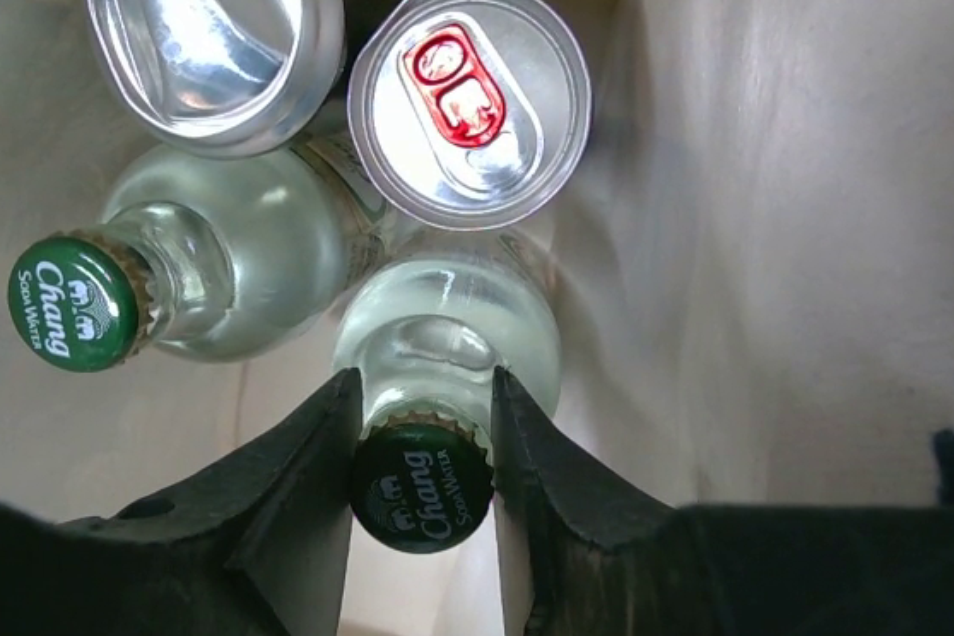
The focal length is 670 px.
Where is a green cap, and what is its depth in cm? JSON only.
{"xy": [70, 303], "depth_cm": 12.5}
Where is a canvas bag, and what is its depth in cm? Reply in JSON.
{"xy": [742, 236], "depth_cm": 8.5}
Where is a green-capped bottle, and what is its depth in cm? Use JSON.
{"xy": [445, 322], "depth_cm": 16.1}
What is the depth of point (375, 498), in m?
0.079
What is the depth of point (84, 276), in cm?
12.3
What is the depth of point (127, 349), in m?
0.129
